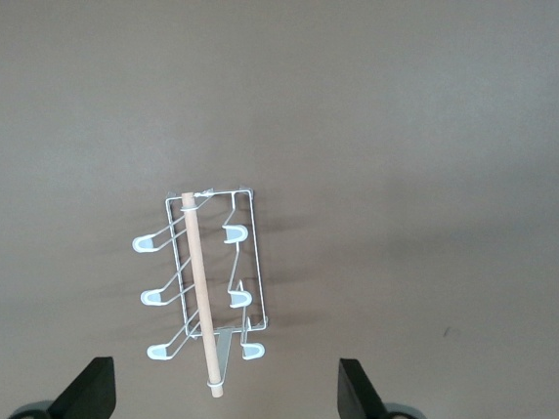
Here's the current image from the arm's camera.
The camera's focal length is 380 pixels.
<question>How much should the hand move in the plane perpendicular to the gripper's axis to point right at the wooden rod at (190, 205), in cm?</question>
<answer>left 5.6 centimeters, then up 7.6 centimeters</answer>
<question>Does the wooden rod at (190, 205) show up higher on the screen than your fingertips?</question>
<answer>yes</answer>
